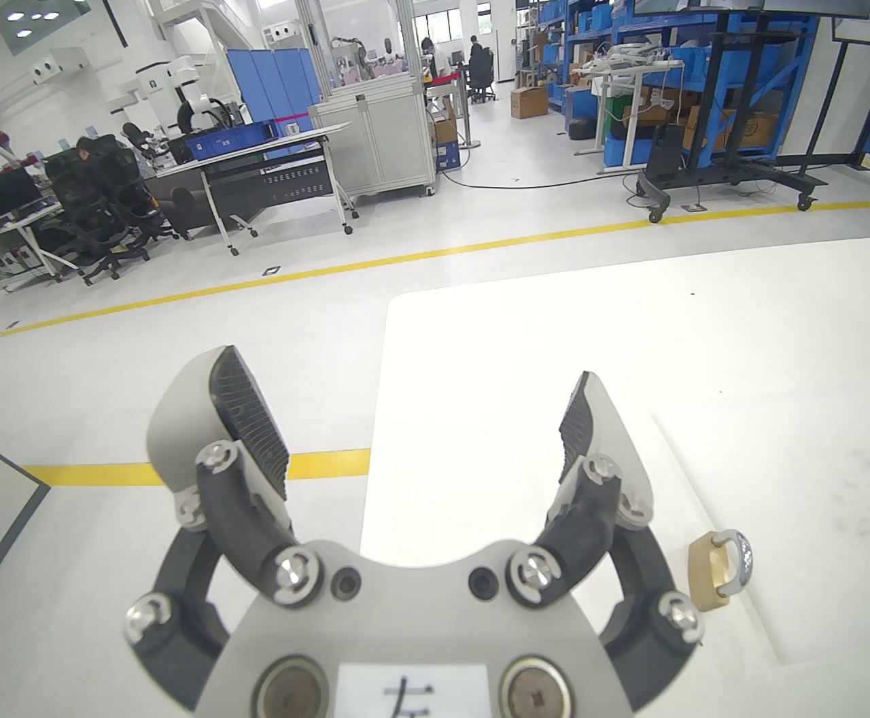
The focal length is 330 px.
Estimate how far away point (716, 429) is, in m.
0.283
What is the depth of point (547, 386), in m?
0.349
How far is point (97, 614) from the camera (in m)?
0.881
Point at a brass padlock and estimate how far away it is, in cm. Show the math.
Pixel: (710, 574)
Opposite edges: (717, 532), (724, 605)
Apparent span = sqrt((724 - 717)**2 + (605 - 532)**2) = 73 px
Physical span ~ 4.4 cm
Distance = focal length * physical span / apparent span = 330 * 4.4 / 73 = 19.9 cm
